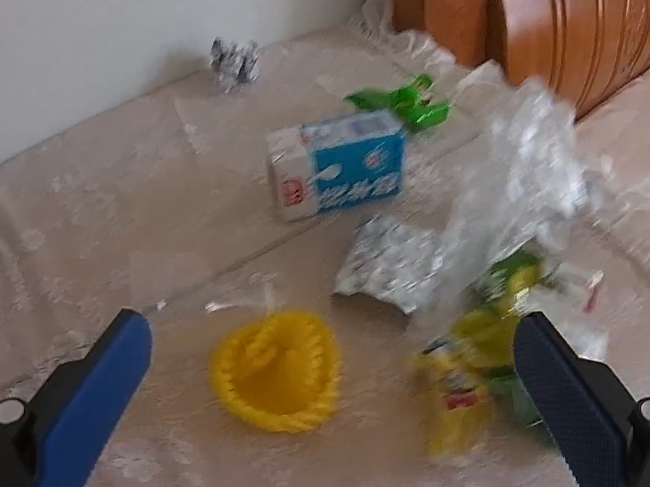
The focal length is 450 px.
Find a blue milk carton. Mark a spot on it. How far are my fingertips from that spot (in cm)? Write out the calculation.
Where the fingertips would meet: at (331, 314), depth ≈ 13.1 cm
Blue milk carton: at (336, 172), depth ≈ 34.6 cm
Ahead = object depth - fingertip depth = 34.6 - 13.1 = 21.5 cm
Right of the fingertips ≈ 0.4 cm
Down from the fingertips ≈ -5.5 cm
Total distance = sqrt(ahead^2 + right^2 + down^2) = sqrt(21.5^2 + 0.4^2 + (-5.5)^2) = 22.2 cm
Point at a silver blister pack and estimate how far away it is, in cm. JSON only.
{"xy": [387, 267], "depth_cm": 30.4}
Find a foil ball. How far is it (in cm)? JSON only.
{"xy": [235, 64], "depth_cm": 49.3}
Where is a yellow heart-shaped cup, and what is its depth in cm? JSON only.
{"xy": [276, 369], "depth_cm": 25.7}
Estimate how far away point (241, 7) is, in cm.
52.2
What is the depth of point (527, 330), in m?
0.103
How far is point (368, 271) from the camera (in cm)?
30.4
